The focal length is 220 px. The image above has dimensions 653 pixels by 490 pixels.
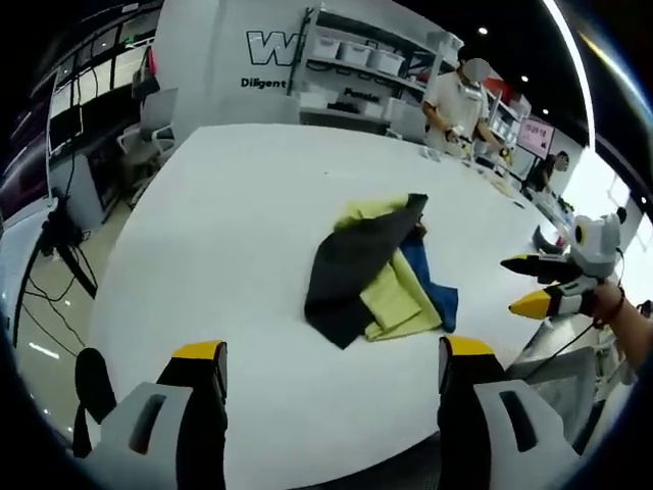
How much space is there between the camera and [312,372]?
20.8 centimetres

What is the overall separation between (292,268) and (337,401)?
191mm

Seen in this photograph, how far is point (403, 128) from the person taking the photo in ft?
6.646

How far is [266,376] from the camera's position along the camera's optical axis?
193 mm

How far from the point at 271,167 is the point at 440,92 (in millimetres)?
1417

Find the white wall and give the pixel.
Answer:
[219, 61]

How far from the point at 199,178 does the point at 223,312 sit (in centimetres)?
37.9

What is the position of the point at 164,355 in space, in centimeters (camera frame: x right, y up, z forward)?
(-19.3, -12.8, 17.0)

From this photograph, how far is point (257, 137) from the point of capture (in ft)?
2.386

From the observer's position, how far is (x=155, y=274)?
0.240 m

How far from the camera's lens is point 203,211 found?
1.175 feet

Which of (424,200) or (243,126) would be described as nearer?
(424,200)

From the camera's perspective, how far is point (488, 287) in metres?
0.362

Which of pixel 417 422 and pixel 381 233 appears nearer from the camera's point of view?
pixel 417 422

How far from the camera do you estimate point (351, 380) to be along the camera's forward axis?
207 mm

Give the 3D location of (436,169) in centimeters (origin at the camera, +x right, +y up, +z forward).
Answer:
(48.7, 35.1, 88.5)

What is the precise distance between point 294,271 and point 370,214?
0.159 meters

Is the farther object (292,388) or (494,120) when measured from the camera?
(494,120)
